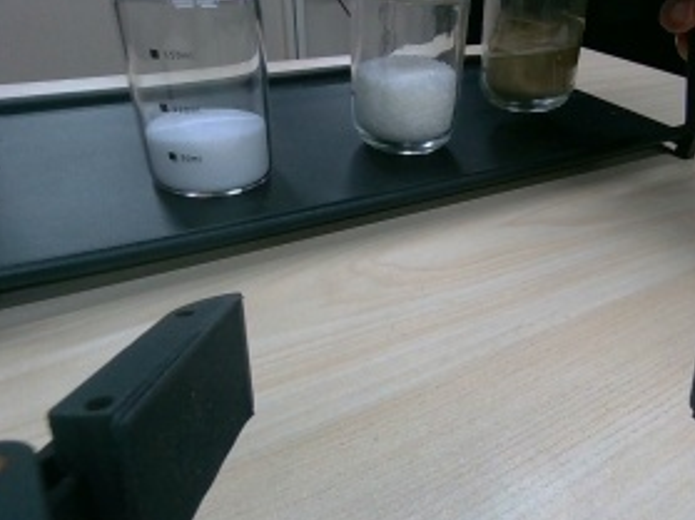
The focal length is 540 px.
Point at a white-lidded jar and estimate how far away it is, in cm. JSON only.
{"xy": [407, 11], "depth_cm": 24.8}
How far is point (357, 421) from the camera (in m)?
0.159
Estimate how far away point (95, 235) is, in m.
0.215
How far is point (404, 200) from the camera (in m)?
0.256
